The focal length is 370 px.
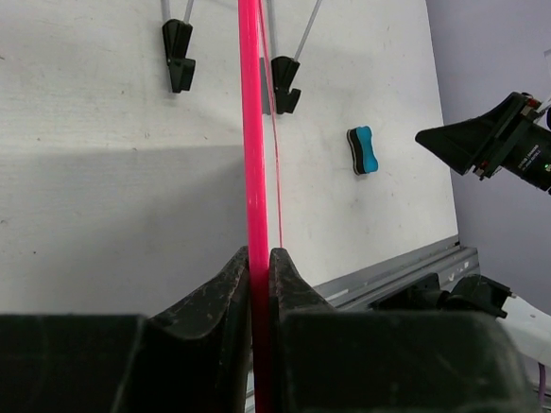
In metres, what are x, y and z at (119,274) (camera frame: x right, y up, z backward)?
(-0.144, -0.063, -0.340)

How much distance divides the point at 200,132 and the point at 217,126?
0.96 inches

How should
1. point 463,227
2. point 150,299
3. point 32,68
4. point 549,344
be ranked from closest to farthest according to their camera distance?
point 32,68, point 150,299, point 549,344, point 463,227

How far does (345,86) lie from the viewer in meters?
0.58

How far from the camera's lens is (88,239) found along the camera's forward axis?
32.5cm

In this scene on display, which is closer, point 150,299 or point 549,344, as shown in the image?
point 150,299

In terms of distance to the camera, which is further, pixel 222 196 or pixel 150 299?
pixel 222 196

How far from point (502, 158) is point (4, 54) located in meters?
0.49

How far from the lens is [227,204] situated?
0.42m

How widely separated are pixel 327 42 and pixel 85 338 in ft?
1.95

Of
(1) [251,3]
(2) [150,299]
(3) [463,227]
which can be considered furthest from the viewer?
(3) [463,227]

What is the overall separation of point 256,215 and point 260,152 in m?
0.02

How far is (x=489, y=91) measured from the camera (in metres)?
0.76

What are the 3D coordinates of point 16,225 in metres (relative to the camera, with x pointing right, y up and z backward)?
(-0.206, -0.015, -0.292)

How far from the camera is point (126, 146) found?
35.3 cm

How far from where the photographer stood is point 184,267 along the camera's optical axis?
0.38 metres

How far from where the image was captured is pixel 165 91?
1.261ft

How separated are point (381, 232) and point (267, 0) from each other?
38.2 cm

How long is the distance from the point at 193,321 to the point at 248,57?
0.10 metres

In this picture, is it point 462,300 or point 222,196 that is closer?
point 222,196

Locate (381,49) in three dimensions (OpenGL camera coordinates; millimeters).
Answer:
(187, 277, -655)

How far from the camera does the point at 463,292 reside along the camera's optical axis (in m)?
0.54

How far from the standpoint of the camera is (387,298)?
0.60 meters
